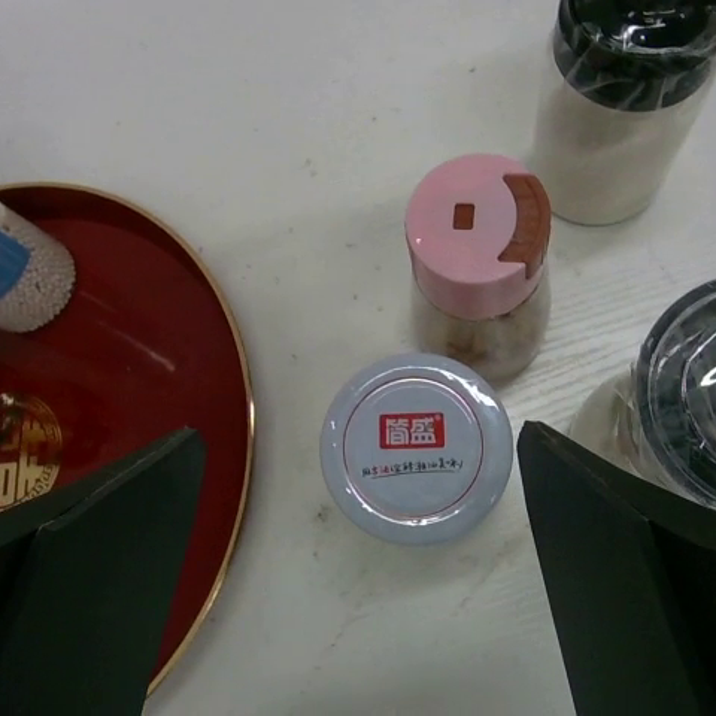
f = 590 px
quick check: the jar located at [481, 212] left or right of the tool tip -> right
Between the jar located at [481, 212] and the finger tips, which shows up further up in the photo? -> the jar located at [481, 212]
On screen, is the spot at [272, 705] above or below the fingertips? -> below
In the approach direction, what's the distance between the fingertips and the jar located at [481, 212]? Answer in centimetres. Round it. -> 8 cm
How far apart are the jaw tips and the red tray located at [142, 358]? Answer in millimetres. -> 203 mm
